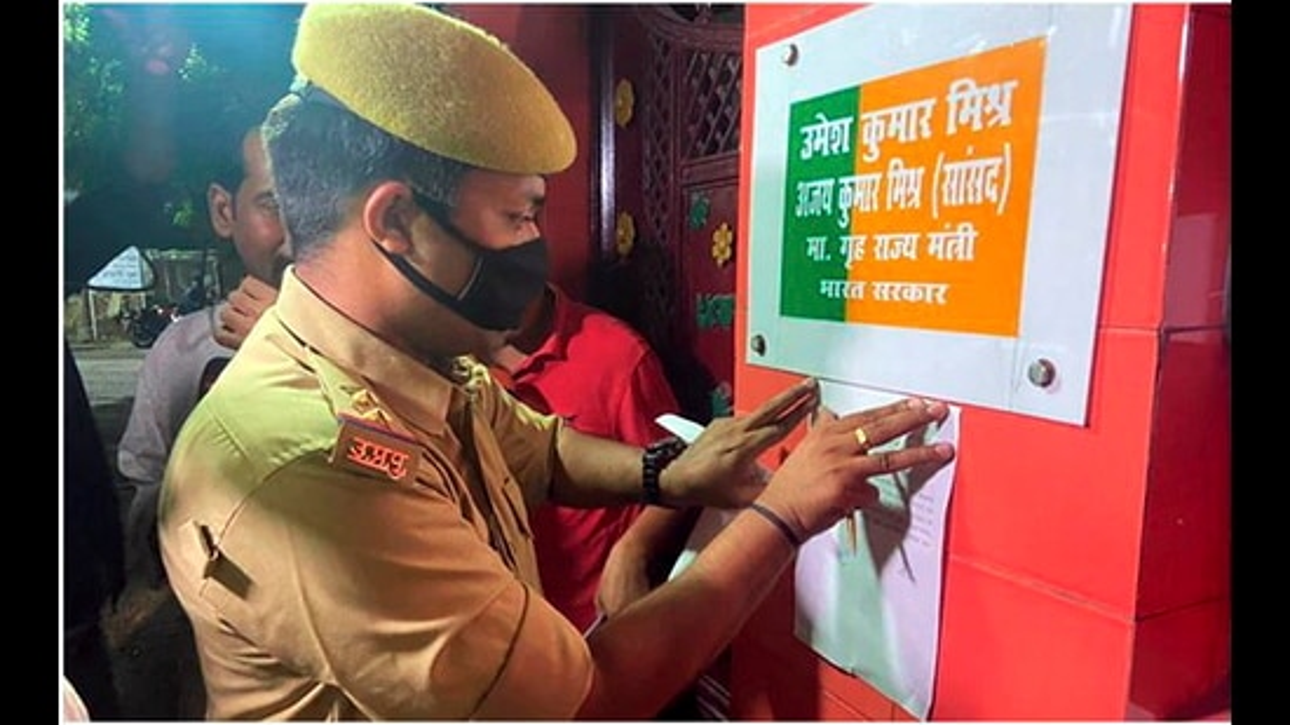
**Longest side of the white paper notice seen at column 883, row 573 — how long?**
Along its longest axis, the white paper notice seen at column 883, row 573 measures 28.5 cm.

